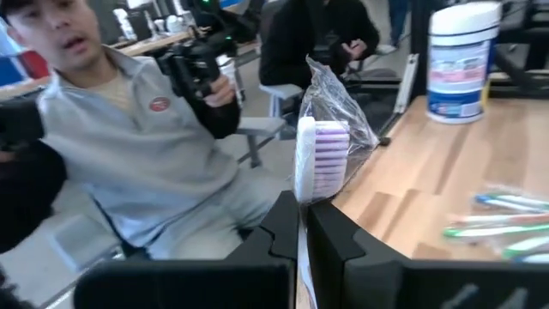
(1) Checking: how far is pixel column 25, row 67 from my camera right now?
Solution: 201.6 centimeters
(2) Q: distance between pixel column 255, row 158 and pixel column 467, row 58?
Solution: 76.1 centimeters
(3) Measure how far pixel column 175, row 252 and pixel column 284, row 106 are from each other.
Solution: 103.7 centimeters
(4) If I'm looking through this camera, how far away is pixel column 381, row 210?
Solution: 42.6 centimeters
